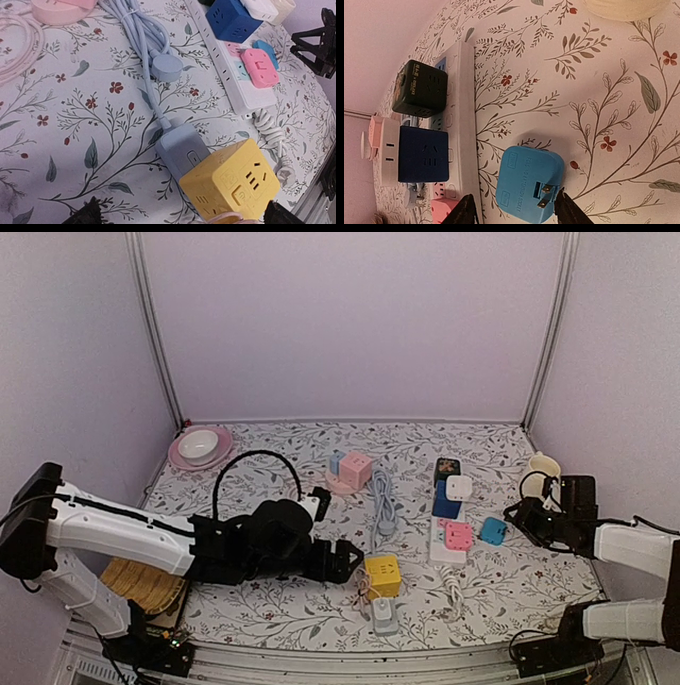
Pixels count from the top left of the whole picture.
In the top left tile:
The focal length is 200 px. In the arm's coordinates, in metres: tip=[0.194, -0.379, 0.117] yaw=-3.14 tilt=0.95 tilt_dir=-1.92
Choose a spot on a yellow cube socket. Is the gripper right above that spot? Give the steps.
Yellow cube socket: at (234, 182)
Spot straight below the gripper: (136, 207)
Gap right in the picture ~ 0.054 m
Gap up in the picture ~ 0.022 m
Picture right, in the arm's axes = (cos(yaw), sin(yaw)) = (cos(-3.14), sin(-3.14)) = (-1.000, -0.002)
Picture up, in the arm's axes = (-sin(yaw), cos(yaw)) = (0.002, -1.000)
Move = gap right * picture right + gap up * picture up = 0.054 * (-1.000, -0.002) + 0.022 * (0.002, -1.000) = (-0.054, -0.022) m
Target = tip + move = (0.194, -0.379) + (-0.054, -0.022) = (0.140, -0.401) m
Length of the move = sqrt((-0.054)**2 + (-0.022)**2) = 0.058 m
Lined up (within 0.02 m)? 0.058 >= 0.02, so no
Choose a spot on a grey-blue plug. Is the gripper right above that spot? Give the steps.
Grey-blue plug: at (181, 150)
Spot straight below the gripper: (136, 207)
Gap right in the picture ~ 0.036 m
Gap up in the picture ~ 0.059 m
Picture right, in the arm's axes = (cos(yaw), sin(yaw)) = (cos(-3.14), sin(-3.14)) = (-1.000, -0.002)
Picture up, in the arm's axes = (-sin(yaw), cos(yaw)) = (0.002, -1.000)
Move = gap right * picture right + gap up * picture up = 0.036 * (-1.000, -0.002) + 0.059 * (0.002, -1.000) = (-0.036, -0.059) m
Target = tip + move = (0.194, -0.379) + (-0.036, -0.059) = (0.158, -0.438) m
Length of the move = sqrt((-0.036)**2 + (-0.059)**2) = 0.069 m
Lined up (within 0.02 m)? 0.069 >= 0.02, so no
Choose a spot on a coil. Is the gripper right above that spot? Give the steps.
Coil: at (137, 30)
Spot straight below the gripper: (136, 207)
Gap right in the picture ~ -0.026 m
Gap up in the picture ~ 0.217 m
Picture right, in the arm's axes = (cos(yaw), sin(yaw)) = (cos(-3.14), sin(-3.14)) = (-1.000, -0.002)
Picture up, in the arm's axes = (-sin(yaw), cos(yaw)) = (0.002, -1.000)
Move = gap right * picture right + gap up * picture up = -0.026 * (-1.000, -0.002) + 0.217 * (0.002, -1.000) = (0.026, -0.217) m
Target = tip + move = (0.194, -0.379) + (0.026, -0.217) = (0.220, -0.596) m
Length of the move = sqrt(0.026**2 + (-0.217)**2) = 0.219 m
Lined up (within 0.02 m)? 0.219 >= 0.02, so no
